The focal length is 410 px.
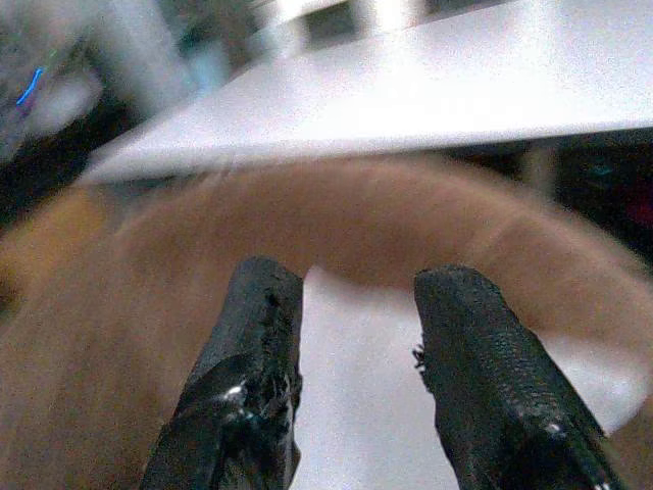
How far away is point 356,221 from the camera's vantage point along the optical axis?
0.400 metres

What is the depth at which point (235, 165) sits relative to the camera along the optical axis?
0.559 meters

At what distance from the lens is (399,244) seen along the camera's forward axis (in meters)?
0.367

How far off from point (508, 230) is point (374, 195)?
129mm

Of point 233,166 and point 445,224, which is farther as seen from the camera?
point 233,166

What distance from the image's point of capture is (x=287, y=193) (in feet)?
1.508

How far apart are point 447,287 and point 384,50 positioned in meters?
0.844

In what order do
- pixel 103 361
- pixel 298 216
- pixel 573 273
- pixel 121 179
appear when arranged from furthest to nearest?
pixel 121 179, pixel 103 361, pixel 298 216, pixel 573 273

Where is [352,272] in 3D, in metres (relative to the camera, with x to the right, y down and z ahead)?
(0.025, 0.030, 0.390)

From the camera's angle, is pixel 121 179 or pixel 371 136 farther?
pixel 121 179

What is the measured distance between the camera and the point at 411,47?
796 mm

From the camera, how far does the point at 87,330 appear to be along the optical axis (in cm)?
52.7

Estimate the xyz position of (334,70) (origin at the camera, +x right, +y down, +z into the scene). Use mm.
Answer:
(17, -338, 824)

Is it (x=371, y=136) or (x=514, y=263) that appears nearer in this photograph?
(x=514, y=263)

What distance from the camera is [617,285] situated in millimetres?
285

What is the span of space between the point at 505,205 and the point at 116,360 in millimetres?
492

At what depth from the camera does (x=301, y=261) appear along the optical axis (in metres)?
0.425

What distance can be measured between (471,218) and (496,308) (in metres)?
0.296

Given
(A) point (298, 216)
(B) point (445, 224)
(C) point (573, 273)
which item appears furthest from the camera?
(A) point (298, 216)

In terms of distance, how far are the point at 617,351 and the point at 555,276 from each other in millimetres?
62

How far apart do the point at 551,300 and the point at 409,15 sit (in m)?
0.864

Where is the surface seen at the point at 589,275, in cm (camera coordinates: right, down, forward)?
(18.8, 2.5, 29.4)

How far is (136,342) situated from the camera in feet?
1.714
